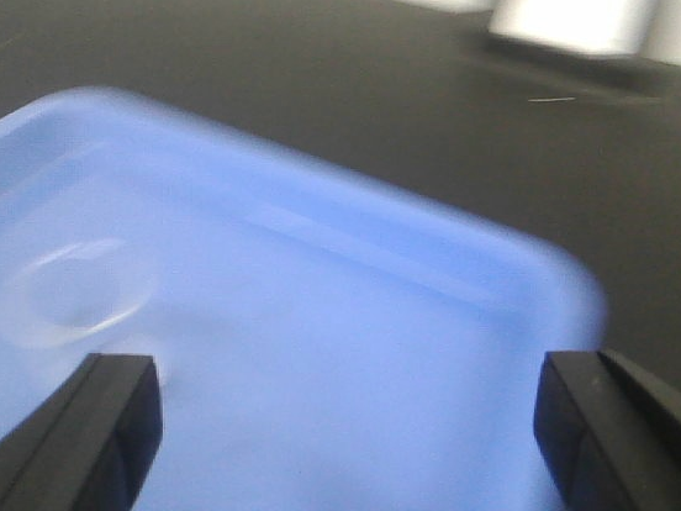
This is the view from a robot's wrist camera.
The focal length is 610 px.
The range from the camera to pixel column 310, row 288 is 0.313 m.
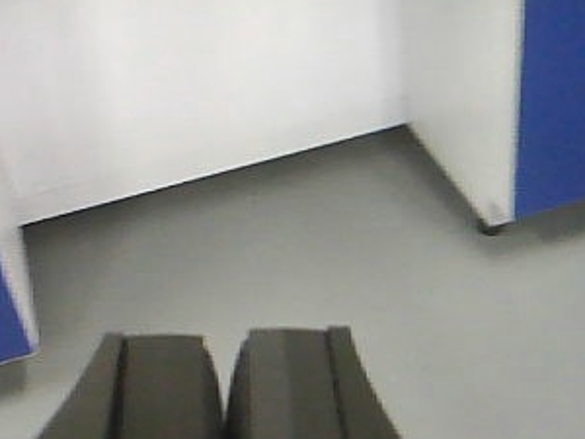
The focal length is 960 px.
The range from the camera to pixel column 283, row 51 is 1.467 m.
